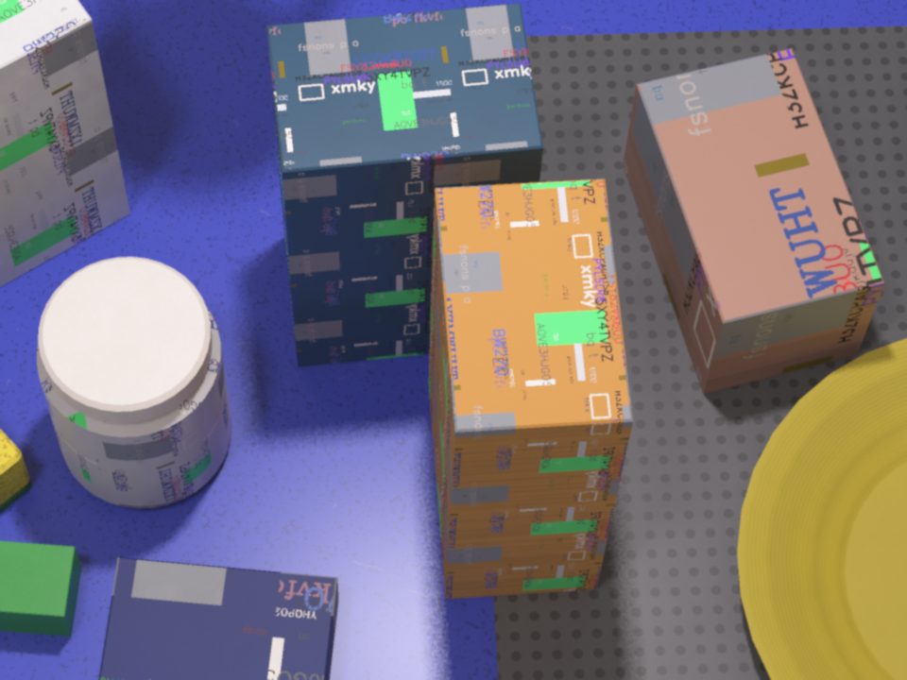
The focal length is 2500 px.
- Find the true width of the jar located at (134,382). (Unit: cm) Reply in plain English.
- Roughly 7.0 cm.
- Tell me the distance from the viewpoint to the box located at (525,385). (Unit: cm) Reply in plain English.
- It's about 88.1 cm away.
